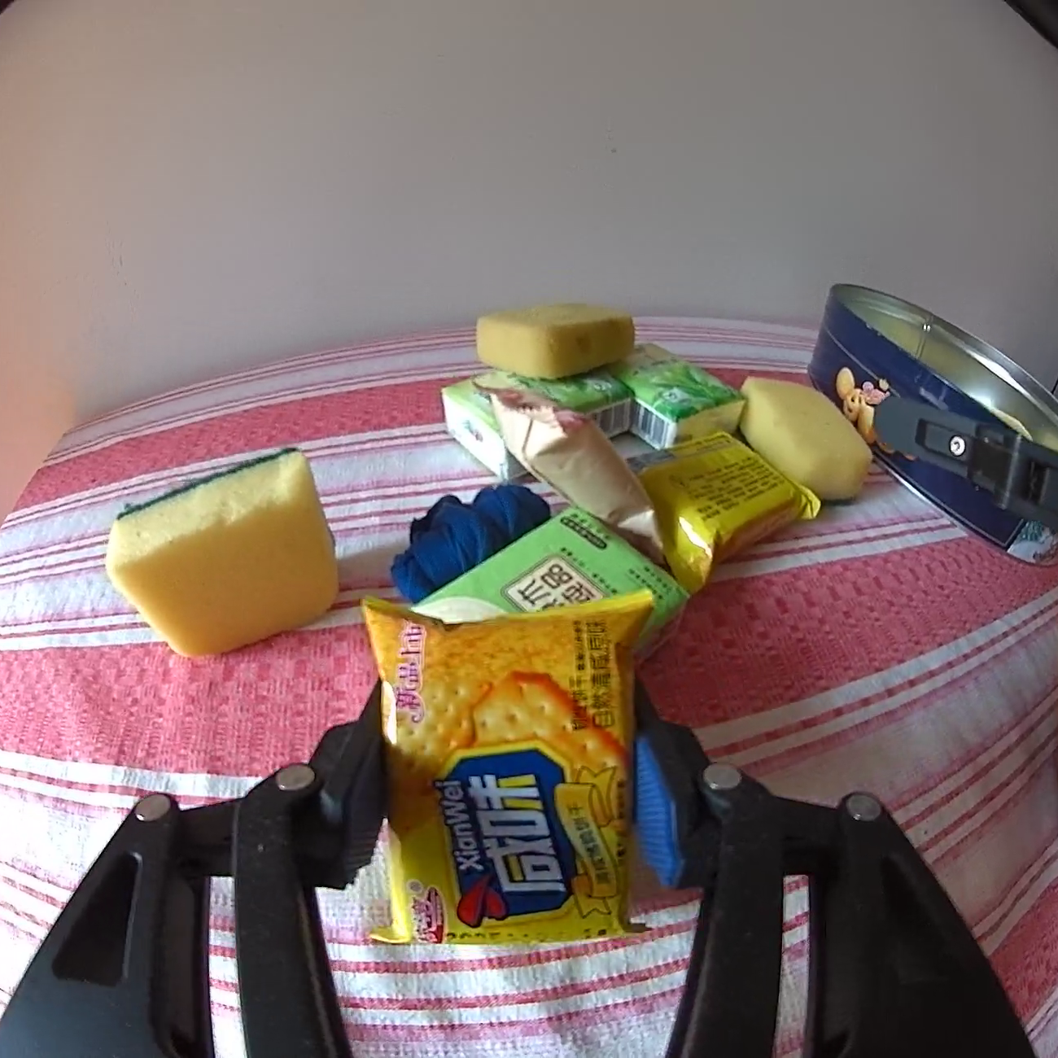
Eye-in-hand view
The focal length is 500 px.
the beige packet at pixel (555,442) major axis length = 0.067 metres
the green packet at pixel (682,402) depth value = 0.203 metres
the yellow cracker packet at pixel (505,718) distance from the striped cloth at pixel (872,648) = 0.144 metres
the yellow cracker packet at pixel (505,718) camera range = 0.090 metres
